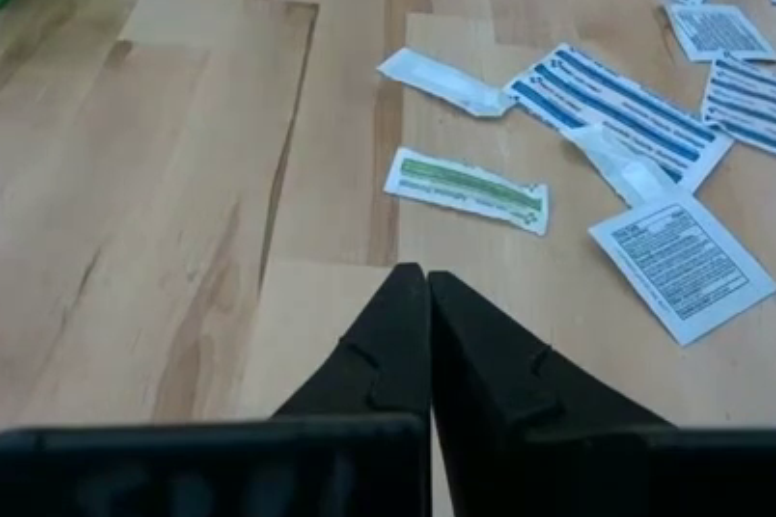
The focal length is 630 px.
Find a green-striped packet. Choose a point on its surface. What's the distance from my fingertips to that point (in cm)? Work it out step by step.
Where the fingertips would meet: at (434, 296), depth ≈ 11.0 cm
Green-striped packet: at (441, 182), depth ≈ 23.8 cm
Ahead = object depth − fingertip depth = 23.8 − 11.0 = 12.8 cm
Right of the fingertips ≈ 1.5 cm
Down from the fingertips ≈ -2.1 cm
Total distance = √(ahead² + right² + down²) = √(12.8² + 1.5² + (-2.1)²) = 13.1 cm
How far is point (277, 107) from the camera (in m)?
0.260
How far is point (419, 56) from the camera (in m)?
0.289
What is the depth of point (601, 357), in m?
0.194
